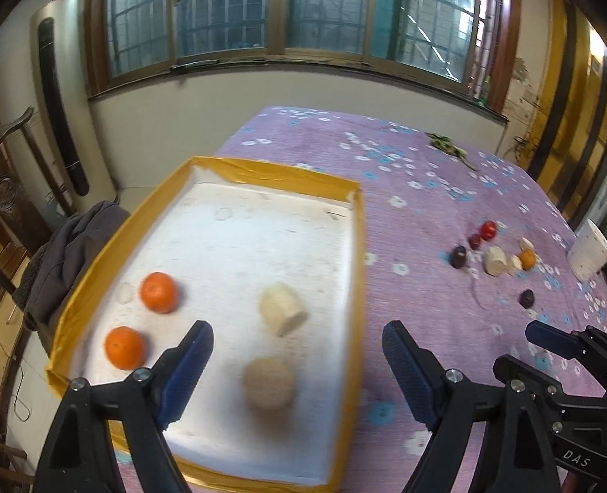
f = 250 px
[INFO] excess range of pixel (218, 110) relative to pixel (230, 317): 100.6 centimetres.
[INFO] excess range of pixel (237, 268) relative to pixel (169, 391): 17.2 centimetres.
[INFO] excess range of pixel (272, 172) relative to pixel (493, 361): 12.9 centimetres.
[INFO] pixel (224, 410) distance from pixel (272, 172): 26.8 centimetres.
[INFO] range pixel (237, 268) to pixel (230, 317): 5.3 centimetres.
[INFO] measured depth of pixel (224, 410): 14.4 centimetres.
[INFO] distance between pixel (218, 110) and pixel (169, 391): 147.0 centimetres.
